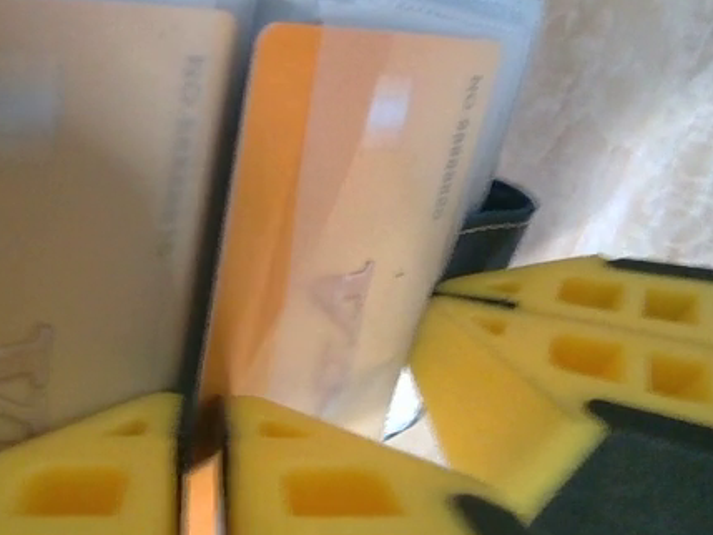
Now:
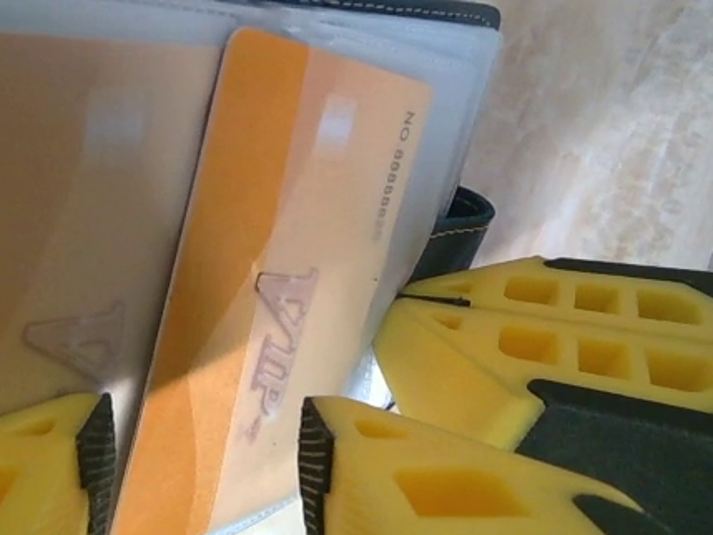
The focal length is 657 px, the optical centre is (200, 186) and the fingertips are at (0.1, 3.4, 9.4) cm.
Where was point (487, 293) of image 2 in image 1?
[537, 294]
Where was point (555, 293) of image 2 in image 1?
[620, 297]
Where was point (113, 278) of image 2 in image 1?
[29, 294]
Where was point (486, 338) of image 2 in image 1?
[535, 346]
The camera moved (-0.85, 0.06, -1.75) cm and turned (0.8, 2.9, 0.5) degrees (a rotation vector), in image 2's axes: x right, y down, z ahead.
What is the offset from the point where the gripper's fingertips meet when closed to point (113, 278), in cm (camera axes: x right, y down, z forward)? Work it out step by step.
Match in image 1: (29, 294)
Lens distortion: small
With the camera's turn undone = (29, 294) rotated by (-0.8, -2.9, -0.5) degrees = (-6, 307)
Parallax in x = -6 - 113 = -119 px
Pixels from centre = -6 - 200 = -206 px
Depth = (focal length * move right - pixels from centre * move ahead) / parallax = (657 * (-0.85) - (-206) * (-1.75)) / (-119) = (-558.45 - 360.5) / (-119) = -918.95 / (-119) = 7.7 cm
Right of the camera = (x - centre x) * depth / focal length = (113 - 200) * 7.7 / 657 = -1.0 cm
Down from the camera = (y - centre y) * depth / focal length = (278 - 186) * 7.7 / 657 = 1.1 cm
From the fingertips = (right, down, depth) - fingertips = (-1.0, 1.1, 7.7) - (0.1, 3.4, 9.4) = (-1.1, -2.3, -1.7) cm
Between the fingers? no
